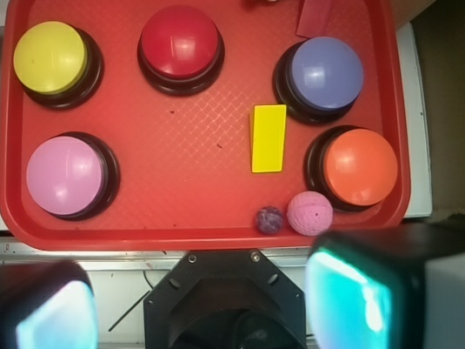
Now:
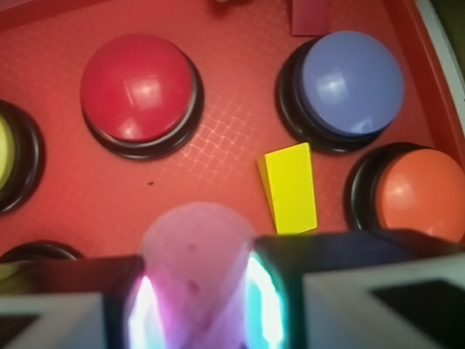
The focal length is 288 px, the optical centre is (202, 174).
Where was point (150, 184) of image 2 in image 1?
[172, 112]
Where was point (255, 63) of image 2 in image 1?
[265, 47]
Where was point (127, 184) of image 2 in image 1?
[155, 109]
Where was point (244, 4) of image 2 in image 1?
[267, 6]
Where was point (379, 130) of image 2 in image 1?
[340, 110]
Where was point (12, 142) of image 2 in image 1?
[86, 59]
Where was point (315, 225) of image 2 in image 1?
[280, 169]
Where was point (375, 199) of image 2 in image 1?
[324, 155]
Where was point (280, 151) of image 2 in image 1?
[266, 106]
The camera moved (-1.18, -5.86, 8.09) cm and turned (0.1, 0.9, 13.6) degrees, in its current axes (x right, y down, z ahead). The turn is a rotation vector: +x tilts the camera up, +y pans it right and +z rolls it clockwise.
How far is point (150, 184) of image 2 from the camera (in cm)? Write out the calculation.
In image 1: (172, 112)
Lens distortion: small
With the camera's turn undone = (172, 112) rotated by (-0.1, -0.9, -13.6) degrees = (154, 122)
Shift in y = 122 − 184 = -62 px
Pixels from centre = 122 − 174 = -52 px
Depth = (focal length × move down − pixels from centre × move ahead) / shift = (288 × (-5.86) − (-52) × 8.09) / (-62) = (-1687.68 − (-420.68)) / (-62) = -1267 / (-62) = 20.4 cm
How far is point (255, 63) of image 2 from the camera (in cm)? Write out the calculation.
In image 1: (265, 47)
Lens distortion: small
With the camera's turn undone = (265, 47) rotated by (-0.1, -0.9, -13.6) degrees = (229, 37)
Shift in x = 229 − 255 = -26 px
Pixels from centre = 229 − 202 = 27 px
Depth = (focal length × move right − pixels from centre × move ahead) / shift = (288 × (-1.18) − 27 × 8.09) / (-26) = (-339.84 − 218.43) / (-26) = -558.27 / (-26) = 21.5 cm
